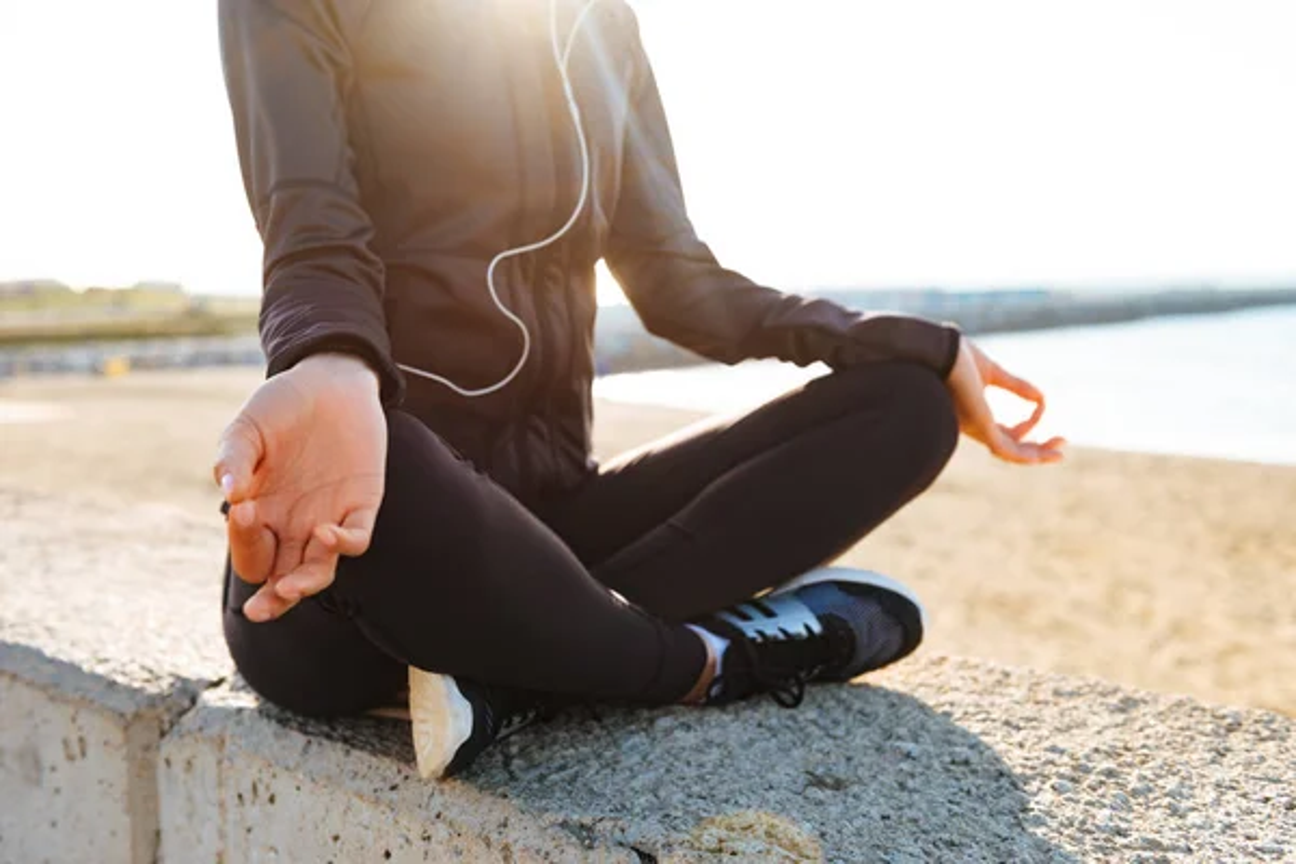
the black sneaker at column 815, row 633 distance to camera ... 131 centimetres
the black sneaker at column 815, row 633 - width ... 8 centimetres
